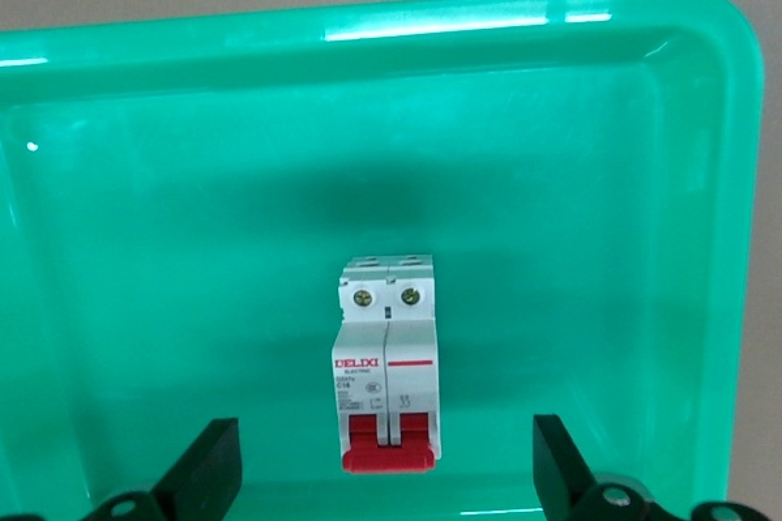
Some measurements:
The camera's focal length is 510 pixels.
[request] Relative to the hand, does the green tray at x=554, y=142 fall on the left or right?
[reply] Should be right.
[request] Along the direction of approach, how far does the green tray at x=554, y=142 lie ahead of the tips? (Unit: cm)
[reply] Looks like 6.5 cm.
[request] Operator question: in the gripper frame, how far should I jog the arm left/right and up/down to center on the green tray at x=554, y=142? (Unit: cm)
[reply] It's 6.9 cm right and 9.6 cm up.
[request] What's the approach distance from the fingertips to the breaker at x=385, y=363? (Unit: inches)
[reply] It's 0.5 in.
